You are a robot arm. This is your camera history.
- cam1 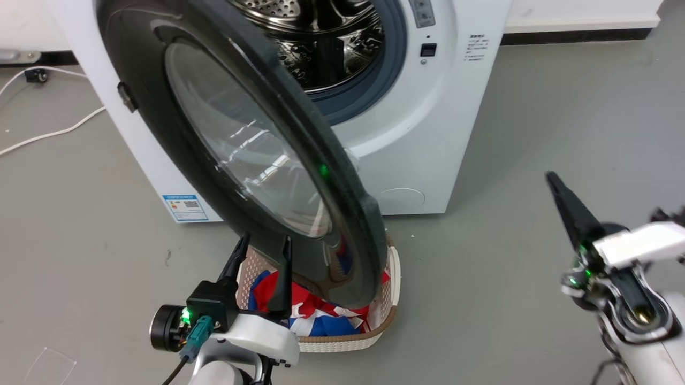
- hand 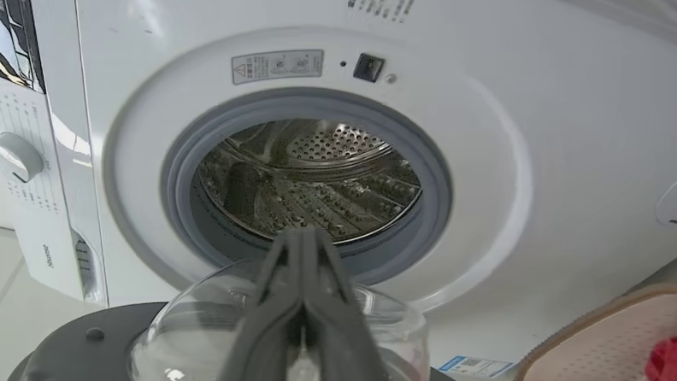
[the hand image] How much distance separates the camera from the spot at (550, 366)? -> Close to 571 mm.
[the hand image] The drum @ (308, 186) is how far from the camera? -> I'd estimate 899 mm.
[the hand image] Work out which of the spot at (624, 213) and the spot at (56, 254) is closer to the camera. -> The spot at (624, 213) is in front.
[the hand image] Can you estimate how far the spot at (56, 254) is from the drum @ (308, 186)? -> That's roughly 487 mm.
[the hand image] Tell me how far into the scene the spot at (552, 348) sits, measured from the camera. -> Roughly 550 mm.
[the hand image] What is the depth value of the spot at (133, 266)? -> Around 563 mm.
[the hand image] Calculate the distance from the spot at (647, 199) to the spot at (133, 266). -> Best guess: 627 mm.
